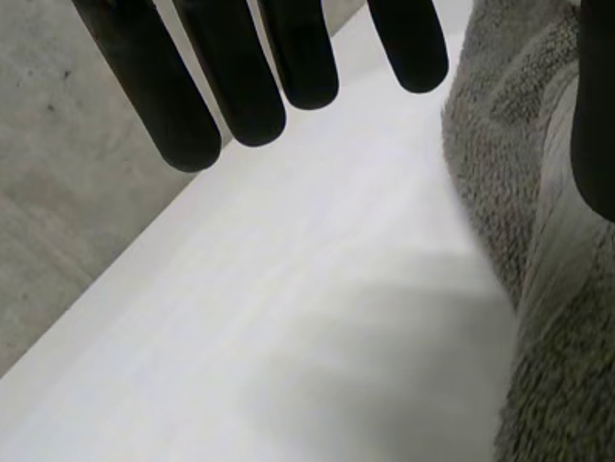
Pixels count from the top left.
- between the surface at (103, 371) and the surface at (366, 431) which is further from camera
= surface at (103, 371)
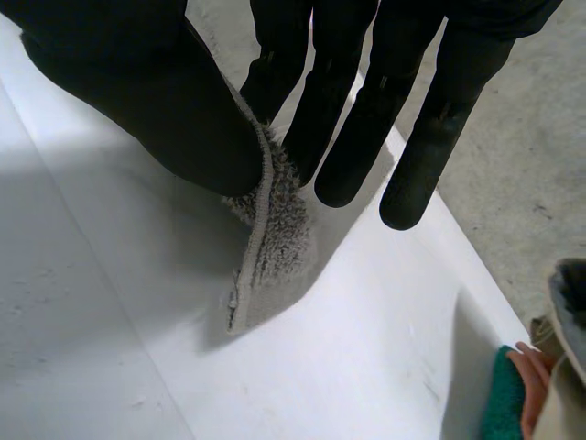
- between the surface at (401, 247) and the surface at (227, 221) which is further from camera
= surface at (401, 247)
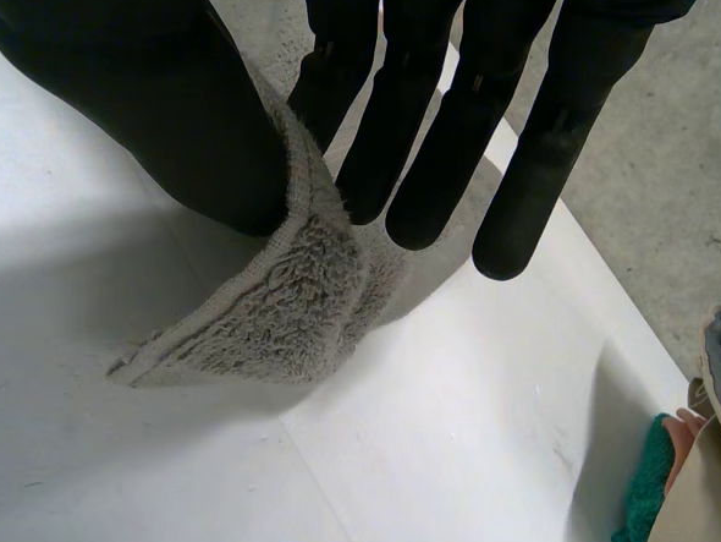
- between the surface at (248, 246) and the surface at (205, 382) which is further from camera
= surface at (248, 246)
